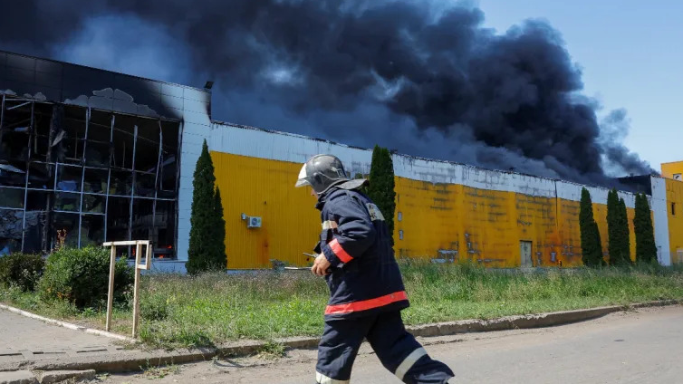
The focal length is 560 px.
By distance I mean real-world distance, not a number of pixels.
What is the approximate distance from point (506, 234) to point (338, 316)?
39.0m

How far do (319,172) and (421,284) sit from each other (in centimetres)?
969

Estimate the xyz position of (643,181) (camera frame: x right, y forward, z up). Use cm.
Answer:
(2882, 5471, 98)

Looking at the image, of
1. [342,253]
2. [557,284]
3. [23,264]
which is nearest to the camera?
[342,253]

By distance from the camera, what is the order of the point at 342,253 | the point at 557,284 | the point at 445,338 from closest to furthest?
the point at 342,253 < the point at 445,338 < the point at 557,284

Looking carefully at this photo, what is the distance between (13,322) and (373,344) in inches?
239

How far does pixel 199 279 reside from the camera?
13816 millimetres

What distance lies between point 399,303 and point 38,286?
28.2 ft

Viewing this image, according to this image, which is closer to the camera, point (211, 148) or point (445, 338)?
point (445, 338)

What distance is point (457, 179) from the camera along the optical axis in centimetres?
3753

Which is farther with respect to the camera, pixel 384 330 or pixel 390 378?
pixel 390 378

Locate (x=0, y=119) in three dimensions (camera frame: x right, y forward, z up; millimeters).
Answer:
(-14161, 22646, 3027)

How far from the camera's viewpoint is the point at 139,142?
25.9 meters

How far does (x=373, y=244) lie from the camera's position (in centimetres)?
327

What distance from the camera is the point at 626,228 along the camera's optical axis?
138 feet

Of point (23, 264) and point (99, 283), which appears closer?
point (99, 283)

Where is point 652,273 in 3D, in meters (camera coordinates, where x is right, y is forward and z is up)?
(10.45, 19.25, -2.76)

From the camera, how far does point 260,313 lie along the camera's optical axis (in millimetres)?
8149

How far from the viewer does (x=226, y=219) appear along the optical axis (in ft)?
88.9

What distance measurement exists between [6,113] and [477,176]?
28.4 metres

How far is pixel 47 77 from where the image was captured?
2329 cm

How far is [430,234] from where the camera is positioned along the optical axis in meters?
35.4

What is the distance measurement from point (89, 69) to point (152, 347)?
71.8ft
